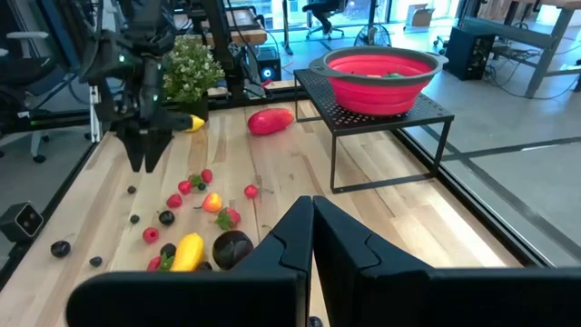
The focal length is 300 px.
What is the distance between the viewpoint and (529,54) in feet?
8.681

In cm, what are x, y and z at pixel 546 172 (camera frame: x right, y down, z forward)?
(163.1, 5.3, 183.8)

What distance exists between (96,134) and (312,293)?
67.7 cm

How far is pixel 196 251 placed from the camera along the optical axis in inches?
16.44

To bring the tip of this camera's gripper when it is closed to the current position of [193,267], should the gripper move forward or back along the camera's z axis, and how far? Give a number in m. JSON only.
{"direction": "forward", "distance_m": 0.296}

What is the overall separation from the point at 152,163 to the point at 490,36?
3.334 meters

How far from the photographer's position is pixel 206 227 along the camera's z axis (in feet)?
1.608

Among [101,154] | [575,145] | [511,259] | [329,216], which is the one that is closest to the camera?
[329,216]

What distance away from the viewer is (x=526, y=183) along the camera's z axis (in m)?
1.766

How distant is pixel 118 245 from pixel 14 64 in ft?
9.429

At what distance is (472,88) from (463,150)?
4.218 ft

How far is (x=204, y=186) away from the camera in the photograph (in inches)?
22.57

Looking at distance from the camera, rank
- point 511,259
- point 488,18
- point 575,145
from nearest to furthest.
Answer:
point 511,259 → point 575,145 → point 488,18

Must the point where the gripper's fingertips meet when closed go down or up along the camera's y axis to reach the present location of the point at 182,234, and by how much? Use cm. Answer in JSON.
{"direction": "down", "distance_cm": 9.7}

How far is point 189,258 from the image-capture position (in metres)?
0.407

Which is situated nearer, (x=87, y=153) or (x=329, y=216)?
(x=329, y=216)

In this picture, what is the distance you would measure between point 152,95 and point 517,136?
257.5 cm

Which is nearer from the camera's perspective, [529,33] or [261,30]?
[261,30]

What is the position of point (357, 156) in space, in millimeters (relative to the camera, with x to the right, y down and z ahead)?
(151, -15, 645)

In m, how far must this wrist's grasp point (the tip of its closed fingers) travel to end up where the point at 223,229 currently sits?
0.402

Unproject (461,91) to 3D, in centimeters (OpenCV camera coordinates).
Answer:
(173.0, -72.0, 291.7)

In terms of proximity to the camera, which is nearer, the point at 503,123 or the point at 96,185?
the point at 96,185

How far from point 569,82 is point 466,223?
11.498ft

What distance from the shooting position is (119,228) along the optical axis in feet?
1.617

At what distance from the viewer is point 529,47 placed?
2.698 meters

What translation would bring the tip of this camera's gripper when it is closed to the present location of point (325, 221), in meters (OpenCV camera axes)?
(0.000, -0.002, -0.026)

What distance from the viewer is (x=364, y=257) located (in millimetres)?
62
